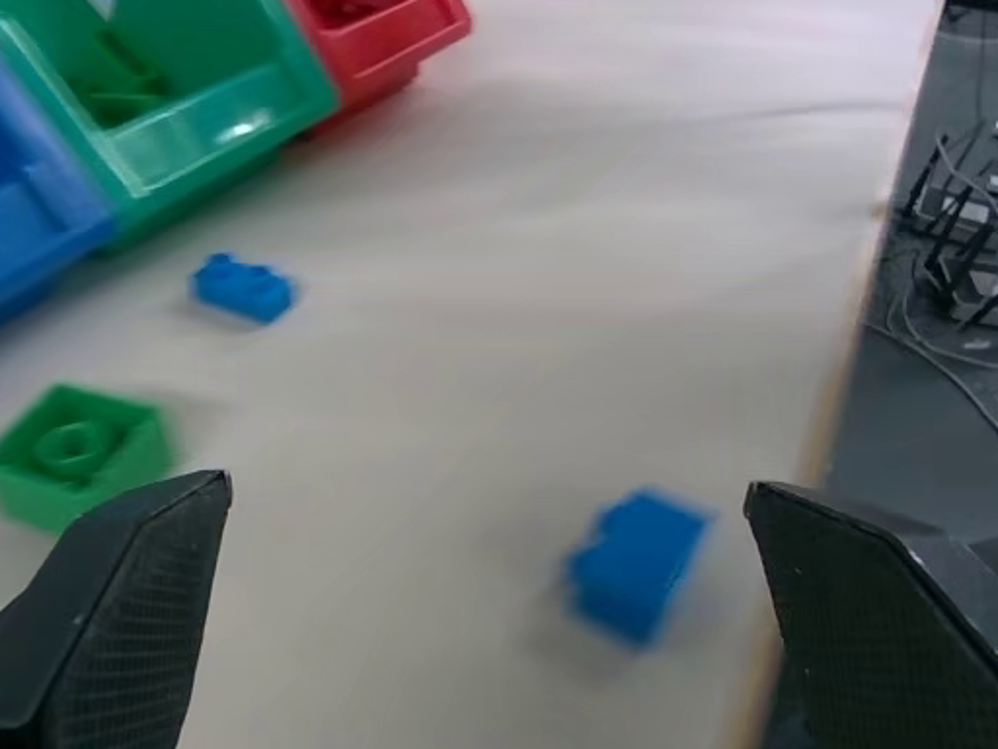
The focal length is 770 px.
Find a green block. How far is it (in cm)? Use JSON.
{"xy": [86, 445], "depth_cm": 18.0}
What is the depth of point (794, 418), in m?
0.212
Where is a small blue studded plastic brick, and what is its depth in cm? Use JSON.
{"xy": [246, 289], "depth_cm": 24.4}
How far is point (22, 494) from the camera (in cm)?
17.3
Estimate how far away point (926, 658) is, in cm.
6.7
